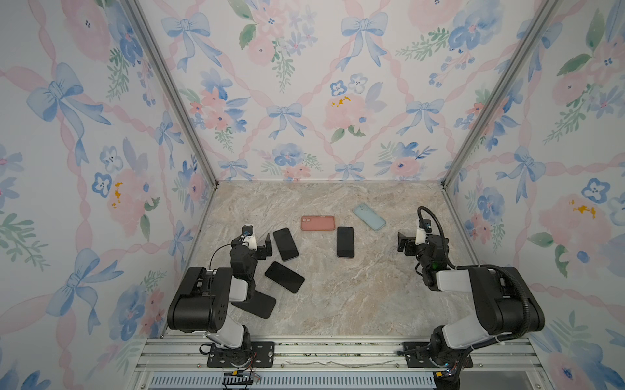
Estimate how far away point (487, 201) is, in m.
0.98
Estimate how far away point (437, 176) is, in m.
1.25
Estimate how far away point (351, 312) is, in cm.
84.3
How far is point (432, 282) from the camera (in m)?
0.72
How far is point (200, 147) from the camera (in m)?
1.08
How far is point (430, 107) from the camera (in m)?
0.97
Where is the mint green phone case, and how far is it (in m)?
(376, 222), 1.090 m
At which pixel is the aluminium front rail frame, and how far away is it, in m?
(356, 358), 0.761 m
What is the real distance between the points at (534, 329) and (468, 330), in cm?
13.0
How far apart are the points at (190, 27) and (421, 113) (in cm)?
87.2
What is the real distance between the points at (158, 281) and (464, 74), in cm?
129.5
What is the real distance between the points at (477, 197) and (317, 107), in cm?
77.8
